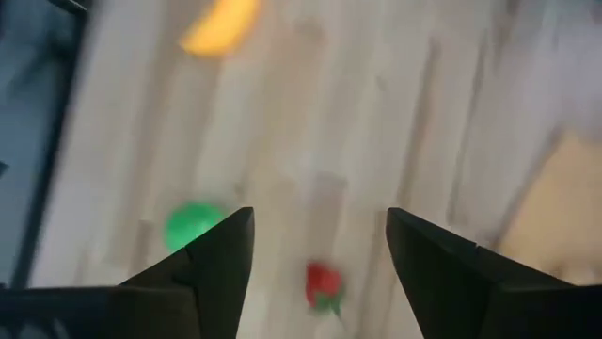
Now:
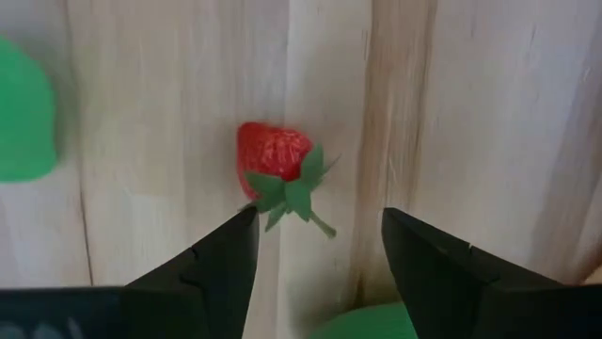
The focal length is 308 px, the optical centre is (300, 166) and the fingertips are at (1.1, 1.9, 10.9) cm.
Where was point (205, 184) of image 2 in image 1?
[284, 288]
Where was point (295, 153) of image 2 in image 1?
[335, 284]
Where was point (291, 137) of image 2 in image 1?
[334, 277]
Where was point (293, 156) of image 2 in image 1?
[334, 287]
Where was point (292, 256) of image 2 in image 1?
out of view
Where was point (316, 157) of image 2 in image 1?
[344, 287]
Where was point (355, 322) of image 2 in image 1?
out of view
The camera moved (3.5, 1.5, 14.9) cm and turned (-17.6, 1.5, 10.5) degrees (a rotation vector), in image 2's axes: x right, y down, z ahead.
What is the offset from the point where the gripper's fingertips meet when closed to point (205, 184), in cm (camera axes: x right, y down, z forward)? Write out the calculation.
In image 1: (284, 288)
Lens distortion: small
Corrected for the turn = (284, 288) rotated by (17.6, -1.5, -10.5) degrees = (290, 190)
Parallax in x = 290 - 205 = 85 px
Pixels from centre = 290 - 300 = -10 px
Depth = (focal length * move right - pixels from centre * move ahead) / parallax = (308 * 3.5 - (-10) * 14.9) / 85 = (1078 - (-149)) / 85 = 1227 / 85 = 14.4 cm
Right of the camera = (x - centre x) * depth / focal length = (205 - 300) * 14.4 / 308 = -4.4 cm
Down from the camera = (y - centre y) * depth / focal length = (184 - 166) * 14.4 / 308 = 0.8 cm
Offset = (right, down, depth) - fingertips = (-4.4, 0.8, 14.4) - (1.1, 1.9, 10.9) = (-5.5, -1.1, 3.5) cm
If I closed now, would that point be between the fingertips? no
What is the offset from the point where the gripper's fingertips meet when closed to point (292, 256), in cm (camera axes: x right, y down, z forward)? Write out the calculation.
In image 1: out of view, so can't triangulate
Depth: about 14.4 cm
Right of the camera = (x - centre x) * depth / focal length = (292 - 300) * 14.4 / 308 = -0.4 cm
Down from the camera = (y - centre y) * depth / focal length = (256 - 166) * 14.4 / 308 = 4.2 cm
Offset = (right, down, depth) - fingertips = (-0.4, 4.2, 14.4) - (1.1, 1.9, 10.9) = (-1.5, 2.3, 3.5) cm
If I closed now, would that point be between the fingertips? no
